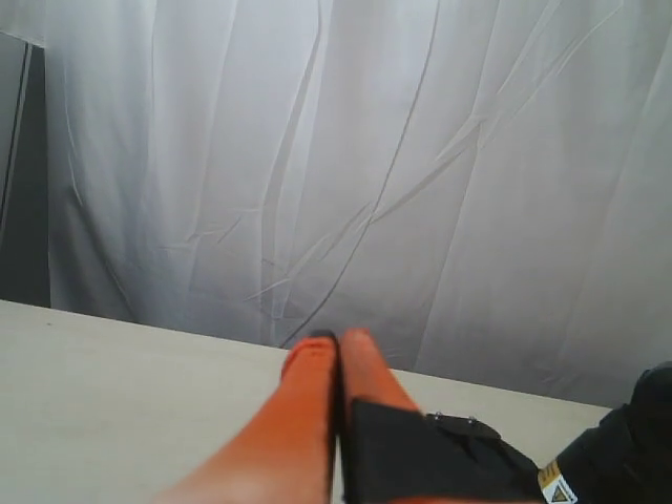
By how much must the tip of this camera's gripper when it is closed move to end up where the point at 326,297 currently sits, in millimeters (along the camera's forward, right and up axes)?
(741, -15, -84)

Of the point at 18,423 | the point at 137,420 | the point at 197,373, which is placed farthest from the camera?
the point at 197,373

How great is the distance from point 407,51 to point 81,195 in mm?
578

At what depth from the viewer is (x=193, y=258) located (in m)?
0.838

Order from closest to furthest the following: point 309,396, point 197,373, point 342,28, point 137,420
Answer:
point 309,396
point 137,420
point 197,373
point 342,28

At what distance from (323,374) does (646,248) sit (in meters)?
0.936

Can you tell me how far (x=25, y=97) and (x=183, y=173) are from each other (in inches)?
12.40

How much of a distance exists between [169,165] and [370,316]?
0.409 m

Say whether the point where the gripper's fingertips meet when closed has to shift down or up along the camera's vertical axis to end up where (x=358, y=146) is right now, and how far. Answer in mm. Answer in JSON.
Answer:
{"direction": "up", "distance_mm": 159}

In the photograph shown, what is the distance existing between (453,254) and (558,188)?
196 millimetres

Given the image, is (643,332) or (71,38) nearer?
(71,38)

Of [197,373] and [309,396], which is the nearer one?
[309,396]

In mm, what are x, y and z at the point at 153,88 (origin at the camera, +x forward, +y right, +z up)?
(780, -270, 210)

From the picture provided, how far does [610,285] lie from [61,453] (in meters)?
0.837

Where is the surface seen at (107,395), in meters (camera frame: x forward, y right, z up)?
(0.520, -0.226, -0.166)

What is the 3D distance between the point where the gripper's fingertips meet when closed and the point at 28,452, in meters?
0.419

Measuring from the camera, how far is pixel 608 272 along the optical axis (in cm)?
88.1

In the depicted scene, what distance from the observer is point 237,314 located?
85.7 cm

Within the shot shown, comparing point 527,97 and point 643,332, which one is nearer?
point 527,97

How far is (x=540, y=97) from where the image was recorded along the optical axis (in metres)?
0.793

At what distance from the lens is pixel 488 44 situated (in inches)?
30.28

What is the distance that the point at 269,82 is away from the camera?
0.773 metres

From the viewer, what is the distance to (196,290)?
0.848 metres

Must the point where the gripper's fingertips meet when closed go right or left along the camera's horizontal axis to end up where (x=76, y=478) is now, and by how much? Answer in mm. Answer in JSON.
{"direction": "left", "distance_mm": 204}

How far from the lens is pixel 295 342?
2.873ft

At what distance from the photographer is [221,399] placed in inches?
22.28

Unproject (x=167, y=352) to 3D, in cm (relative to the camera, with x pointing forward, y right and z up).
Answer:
(63.0, -20.2, -15.0)
